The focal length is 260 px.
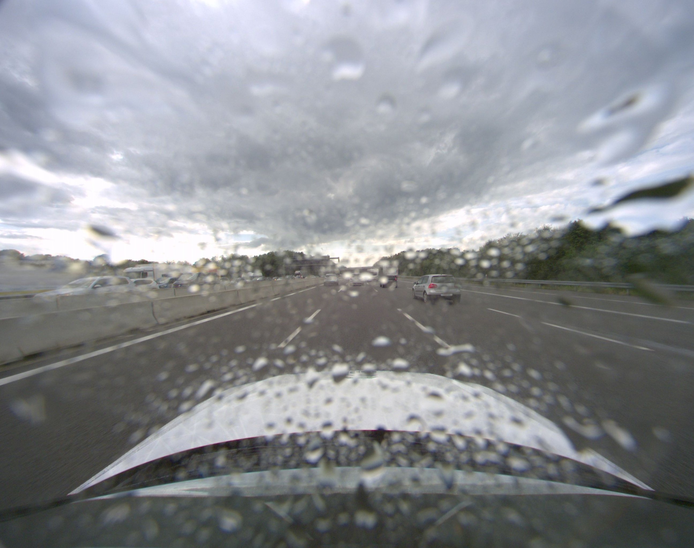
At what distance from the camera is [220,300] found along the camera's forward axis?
40.9 ft

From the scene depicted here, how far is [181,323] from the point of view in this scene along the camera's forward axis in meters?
8.42

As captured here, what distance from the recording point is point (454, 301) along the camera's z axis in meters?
11.6

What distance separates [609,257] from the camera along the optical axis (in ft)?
93.8

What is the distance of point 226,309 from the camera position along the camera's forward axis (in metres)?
12.1

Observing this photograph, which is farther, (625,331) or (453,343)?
(625,331)

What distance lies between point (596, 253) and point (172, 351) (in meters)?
40.5

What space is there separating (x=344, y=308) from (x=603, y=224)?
3947 cm

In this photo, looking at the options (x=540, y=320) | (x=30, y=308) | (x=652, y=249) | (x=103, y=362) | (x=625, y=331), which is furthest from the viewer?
(x=652, y=249)

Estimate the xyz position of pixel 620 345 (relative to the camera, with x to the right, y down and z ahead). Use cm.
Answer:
(547, 146, 529)

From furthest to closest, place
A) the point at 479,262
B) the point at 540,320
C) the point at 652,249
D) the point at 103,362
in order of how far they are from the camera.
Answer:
the point at 479,262 > the point at 652,249 > the point at 540,320 > the point at 103,362

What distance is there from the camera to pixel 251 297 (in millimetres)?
16078

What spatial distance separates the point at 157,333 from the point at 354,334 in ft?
17.5

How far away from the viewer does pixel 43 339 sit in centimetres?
535

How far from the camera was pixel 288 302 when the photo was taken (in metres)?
14.7

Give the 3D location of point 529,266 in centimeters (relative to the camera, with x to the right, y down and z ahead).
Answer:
(2689, -96, 3936)

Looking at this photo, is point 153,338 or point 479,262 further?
point 479,262

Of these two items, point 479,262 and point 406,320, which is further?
point 479,262

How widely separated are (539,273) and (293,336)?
139 feet

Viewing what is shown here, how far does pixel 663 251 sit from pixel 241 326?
38388mm

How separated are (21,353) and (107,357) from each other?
1.52 m

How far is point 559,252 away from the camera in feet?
124

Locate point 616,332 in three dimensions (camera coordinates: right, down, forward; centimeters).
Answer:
(654, 146, 642)
